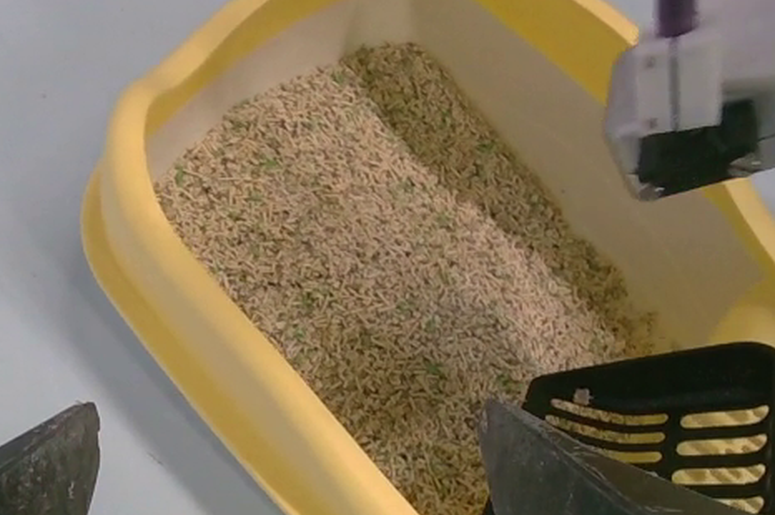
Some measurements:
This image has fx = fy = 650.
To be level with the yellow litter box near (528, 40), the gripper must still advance 27.5 centimeters.
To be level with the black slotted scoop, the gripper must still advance 7.2 centimeters.
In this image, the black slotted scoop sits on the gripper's right.
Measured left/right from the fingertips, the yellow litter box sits 13.2 centimeters right.
